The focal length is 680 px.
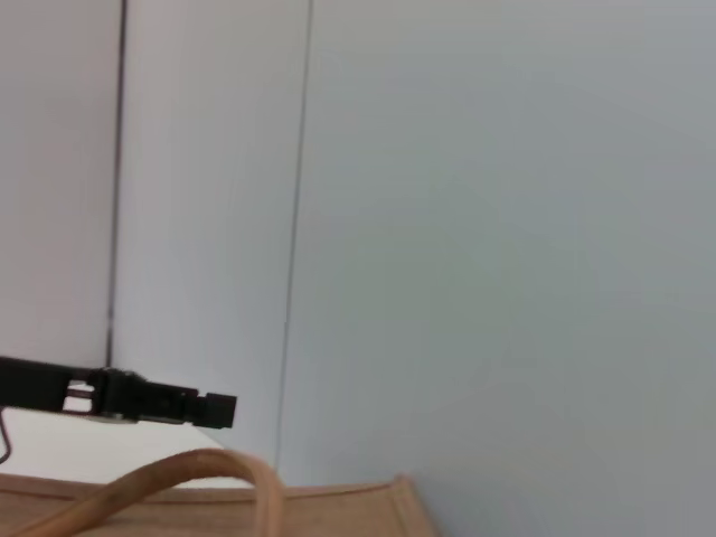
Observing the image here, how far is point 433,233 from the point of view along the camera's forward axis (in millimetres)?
455

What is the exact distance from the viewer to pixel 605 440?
1.203ft

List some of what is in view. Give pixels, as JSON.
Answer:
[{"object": "handle", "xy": [169, 484]}]

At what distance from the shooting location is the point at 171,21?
748 millimetres

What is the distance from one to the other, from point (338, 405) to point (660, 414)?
0.280m

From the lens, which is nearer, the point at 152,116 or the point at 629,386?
the point at 629,386

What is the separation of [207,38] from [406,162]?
32.9cm

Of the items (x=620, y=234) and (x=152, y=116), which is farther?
(x=152, y=116)

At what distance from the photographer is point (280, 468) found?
0.638m

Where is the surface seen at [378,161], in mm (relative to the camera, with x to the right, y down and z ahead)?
(10, -79, 492)

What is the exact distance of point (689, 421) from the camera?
0.330 metres

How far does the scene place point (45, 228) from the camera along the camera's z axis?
33.67 inches

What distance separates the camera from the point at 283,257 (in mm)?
607

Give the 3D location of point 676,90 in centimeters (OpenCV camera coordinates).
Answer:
(14.6, -8.5, 32.1)

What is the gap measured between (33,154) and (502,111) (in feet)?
2.116

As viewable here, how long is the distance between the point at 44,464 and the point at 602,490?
0.513 meters

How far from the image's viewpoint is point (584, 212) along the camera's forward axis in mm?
364

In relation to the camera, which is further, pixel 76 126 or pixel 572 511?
pixel 76 126
